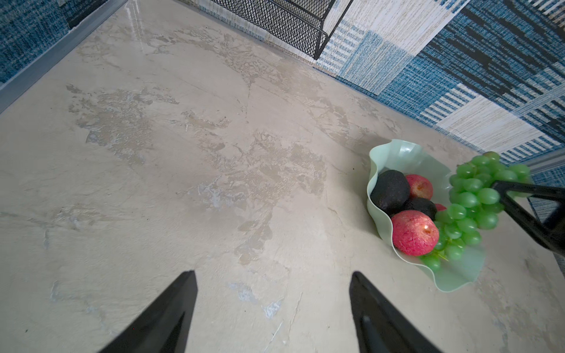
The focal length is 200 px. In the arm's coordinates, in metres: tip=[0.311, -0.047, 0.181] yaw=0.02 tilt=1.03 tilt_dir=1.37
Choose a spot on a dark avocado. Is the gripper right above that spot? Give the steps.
Dark avocado: at (418, 204)
Where the gripper would land: (222, 290)
Offset right in the picture ≈ 0.286 m
Offset up in the picture ≈ 0.108 m
Picture right, in the arm's axes = (cos(yaw), sin(yaw)) = (cos(0.02), sin(0.02)) = (1.000, 0.020)
Picture up, in the arm's axes = (-sin(yaw), cos(yaw)) = (-0.020, 1.000)
Move = offset right * picture right + offset up * picture up = 0.286 * (1.000, 0.020) + 0.108 * (-0.020, 1.000) = (0.284, 0.114) m
Target = tip + move = (0.311, -0.047) + (0.284, 0.114) = (0.595, 0.067) m
Distance to move = sqrt(0.284^2 + 0.114^2) = 0.306 m
Lined up (within 0.02 m)? 0.306 >= 0.02, so no
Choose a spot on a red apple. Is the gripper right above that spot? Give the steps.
Red apple: at (415, 229)
Where the gripper would land: (222, 290)
Offset right in the picture ≈ 0.255 m
Offset up in the picture ≈ 0.067 m
Picture right, in the arm's axes = (cos(yaw), sin(yaw)) = (cos(0.02), sin(0.02)) = (1.000, 0.020)
Picture up, in the arm's axes = (-sin(yaw), cos(yaw)) = (-0.020, 1.000)
Move = offset right * picture right + offset up * picture up = 0.255 * (1.000, 0.020) + 0.067 * (-0.020, 1.000) = (0.254, 0.072) m
Target = tip + move = (0.311, -0.047) + (0.254, 0.072) = (0.565, 0.025) m
Distance to move = sqrt(0.254^2 + 0.072^2) = 0.264 m
Lined up (within 0.02 m)? 0.264 >= 0.02, so no
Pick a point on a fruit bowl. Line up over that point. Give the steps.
Fruit bowl: at (403, 156)
Where the gripper would land: (222, 290)
Offset right in the picture ≈ 0.306 m
Offset up in the picture ≈ 0.203 m
Picture right, in the arm's axes = (cos(yaw), sin(yaw)) = (cos(0.02), sin(0.02)) = (1.000, 0.020)
Picture up, in the arm's axes = (-sin(yaw), cos(yaw)) = (-0.020, 1.000)
Move = offset right * picture right + offset up * picture up = 0.306 * (1.000, 0.020) + 0.203 * (-0.020, 1.000) = (0.302, 0.209) m
Target = tip + move = (0.311, -0.047) + (0.302, 0.209) = (0.613, 0.162) m
Distance to move = sqrt(0.302^2 + 0.209^2) = 0.367 m
Lined up before the move (within 0.02 m)? 0.367 >= 0.02, so no
